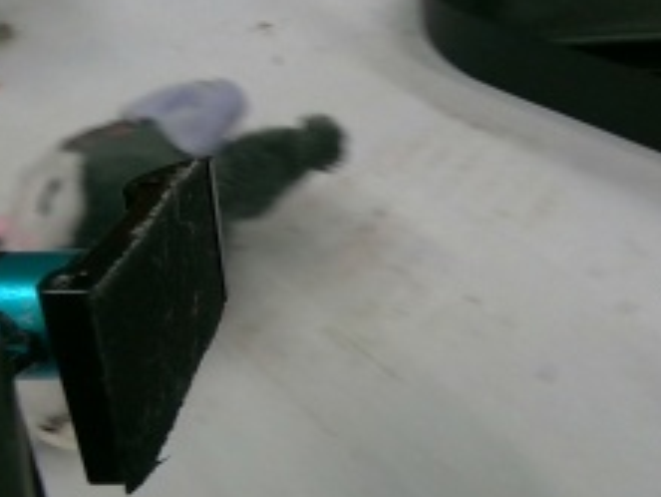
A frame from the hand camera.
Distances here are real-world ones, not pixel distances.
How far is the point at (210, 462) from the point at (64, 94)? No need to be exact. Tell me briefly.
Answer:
Looks like 210 mm.
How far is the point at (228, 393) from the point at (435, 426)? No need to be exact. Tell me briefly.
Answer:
Looks like 60 mm.
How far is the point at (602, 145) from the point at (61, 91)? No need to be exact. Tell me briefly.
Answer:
Looks like 245 mm.
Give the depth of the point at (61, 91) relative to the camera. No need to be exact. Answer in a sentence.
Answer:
That's 318 mm.
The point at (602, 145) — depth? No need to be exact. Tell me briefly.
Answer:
Around 222 mm.
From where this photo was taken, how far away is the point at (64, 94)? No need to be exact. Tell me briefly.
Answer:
Looks like 315 mm.
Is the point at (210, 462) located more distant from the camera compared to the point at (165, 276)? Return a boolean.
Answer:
True
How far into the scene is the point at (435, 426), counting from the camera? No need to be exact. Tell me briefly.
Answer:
Close to 169 mm.
